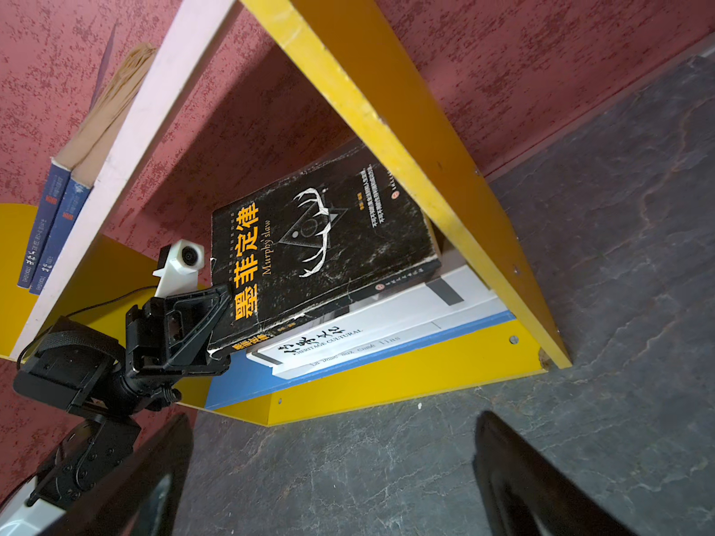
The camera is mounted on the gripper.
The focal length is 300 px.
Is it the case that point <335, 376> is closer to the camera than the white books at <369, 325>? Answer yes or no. No.
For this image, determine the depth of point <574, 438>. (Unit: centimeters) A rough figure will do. Depth: 31 cm.
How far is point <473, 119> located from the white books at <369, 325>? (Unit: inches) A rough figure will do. The distance is about 14 in.
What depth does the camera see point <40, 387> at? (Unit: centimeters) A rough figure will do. The depth is 25 cm.
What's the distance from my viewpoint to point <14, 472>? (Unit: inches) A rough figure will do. The depth is 21 in.
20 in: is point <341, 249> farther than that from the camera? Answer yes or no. No.
